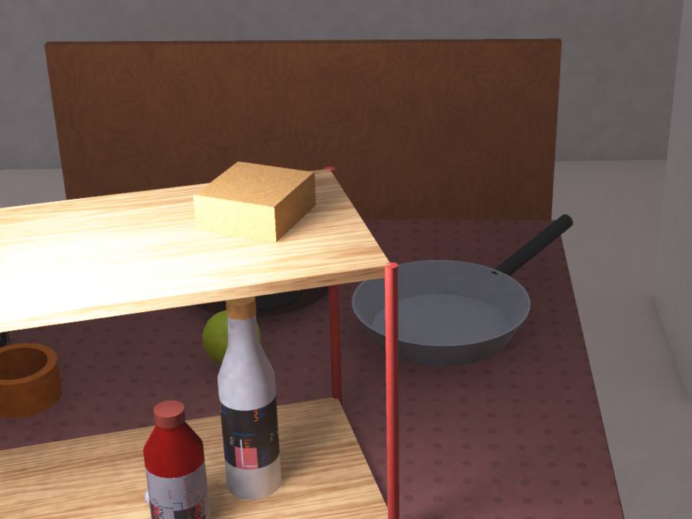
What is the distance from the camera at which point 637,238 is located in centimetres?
392.6

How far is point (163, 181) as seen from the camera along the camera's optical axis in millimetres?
2128

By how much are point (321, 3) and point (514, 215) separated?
2371mm

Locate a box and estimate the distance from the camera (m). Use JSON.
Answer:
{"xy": [255, 201], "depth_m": 1.143}

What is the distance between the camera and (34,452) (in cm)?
135.9

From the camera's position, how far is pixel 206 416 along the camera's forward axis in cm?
143.8

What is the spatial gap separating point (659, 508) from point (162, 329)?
150.3 centimetres

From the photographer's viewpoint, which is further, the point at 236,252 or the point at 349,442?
the point at 349,442

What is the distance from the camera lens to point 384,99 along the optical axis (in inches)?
79.96

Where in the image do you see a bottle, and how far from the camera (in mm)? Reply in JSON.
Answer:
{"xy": [248, 407], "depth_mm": 1219}

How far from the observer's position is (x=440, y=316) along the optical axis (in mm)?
1633

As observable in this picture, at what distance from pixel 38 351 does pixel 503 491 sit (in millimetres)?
614

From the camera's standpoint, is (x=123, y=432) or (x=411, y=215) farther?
(x=411, y=215)

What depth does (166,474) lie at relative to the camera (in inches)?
45.63

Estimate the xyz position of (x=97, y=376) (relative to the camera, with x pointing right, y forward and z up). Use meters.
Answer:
(-0.321, 1.525, -0.151)

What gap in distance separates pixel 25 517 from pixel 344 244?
0.460m

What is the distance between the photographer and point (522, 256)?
1689mm

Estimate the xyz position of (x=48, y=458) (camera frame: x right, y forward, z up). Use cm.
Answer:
(-34.0, 134.9, -22.7)

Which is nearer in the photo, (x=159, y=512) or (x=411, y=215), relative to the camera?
(x=159, y=512)
